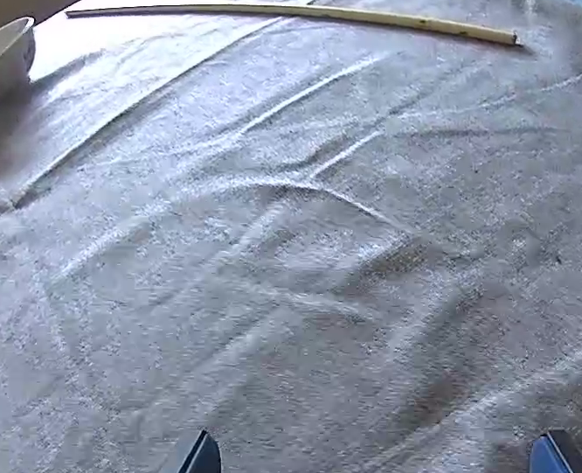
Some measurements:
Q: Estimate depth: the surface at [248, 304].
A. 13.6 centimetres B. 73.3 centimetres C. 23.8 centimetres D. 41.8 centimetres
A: C.
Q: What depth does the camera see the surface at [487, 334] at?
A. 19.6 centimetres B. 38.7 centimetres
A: A.
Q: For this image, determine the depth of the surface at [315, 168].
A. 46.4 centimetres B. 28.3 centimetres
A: B.
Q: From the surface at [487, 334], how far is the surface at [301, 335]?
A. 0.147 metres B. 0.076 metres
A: B.
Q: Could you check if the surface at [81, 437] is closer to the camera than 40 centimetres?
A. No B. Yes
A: B.
